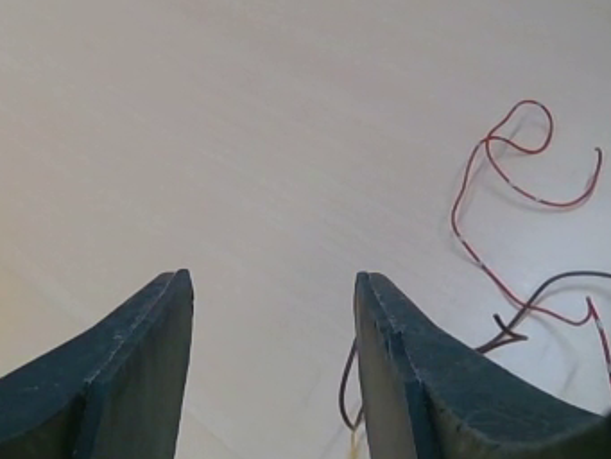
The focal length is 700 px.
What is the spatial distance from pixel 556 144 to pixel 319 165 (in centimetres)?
12.1

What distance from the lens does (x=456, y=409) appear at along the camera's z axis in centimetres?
7.5

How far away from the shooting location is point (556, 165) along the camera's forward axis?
345mm

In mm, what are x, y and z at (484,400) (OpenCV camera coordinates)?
(20, 19, 80)

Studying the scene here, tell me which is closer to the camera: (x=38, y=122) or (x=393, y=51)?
(x=393, y=51)

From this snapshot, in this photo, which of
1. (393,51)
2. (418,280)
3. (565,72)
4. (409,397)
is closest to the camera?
(409,397)

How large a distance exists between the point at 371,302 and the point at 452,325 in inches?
8.24

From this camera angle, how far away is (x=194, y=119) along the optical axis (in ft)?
1.342

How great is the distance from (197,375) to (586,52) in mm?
262

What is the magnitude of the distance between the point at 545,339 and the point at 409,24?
0.199 metres

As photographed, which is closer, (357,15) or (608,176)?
(608,176)

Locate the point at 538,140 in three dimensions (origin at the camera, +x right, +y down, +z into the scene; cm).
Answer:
(11.8, -4.5, 35.3)

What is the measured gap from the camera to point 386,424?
0.096 m

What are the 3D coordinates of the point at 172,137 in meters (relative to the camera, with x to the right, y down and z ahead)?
(-0.077, -0.054, 0.406)

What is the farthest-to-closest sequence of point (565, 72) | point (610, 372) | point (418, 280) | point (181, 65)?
1. point (181, 65)
2. point (565, 72)
3. point (418, 280)
4. point (610, 372)

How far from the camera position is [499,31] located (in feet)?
1.279

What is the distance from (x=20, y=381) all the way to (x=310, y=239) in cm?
27.0

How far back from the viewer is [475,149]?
1.155 ft

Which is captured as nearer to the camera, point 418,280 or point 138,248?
point 418,280

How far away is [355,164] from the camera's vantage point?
370mm

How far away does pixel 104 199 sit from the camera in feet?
1.299

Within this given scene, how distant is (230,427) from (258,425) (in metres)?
0.014

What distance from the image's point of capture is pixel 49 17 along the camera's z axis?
480 millimetres
